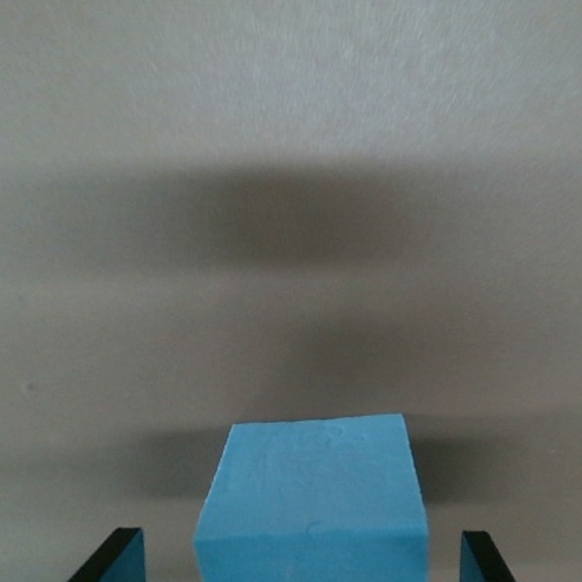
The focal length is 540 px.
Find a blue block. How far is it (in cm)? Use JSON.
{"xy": [313, 536], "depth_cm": 13.1}
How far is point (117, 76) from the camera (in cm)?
15.0
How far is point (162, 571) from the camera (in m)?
0.221
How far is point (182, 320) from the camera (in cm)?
17.8
